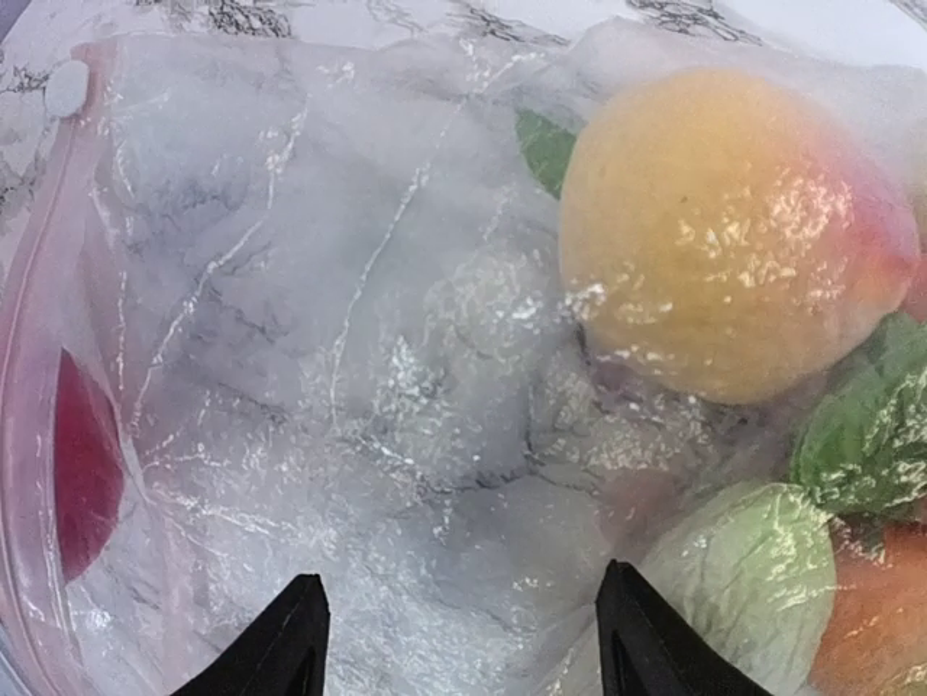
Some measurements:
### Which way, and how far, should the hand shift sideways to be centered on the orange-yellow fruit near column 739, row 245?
4.7 cm right

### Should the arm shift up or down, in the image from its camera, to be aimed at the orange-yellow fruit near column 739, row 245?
up

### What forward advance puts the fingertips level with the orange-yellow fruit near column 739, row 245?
1.3 cm

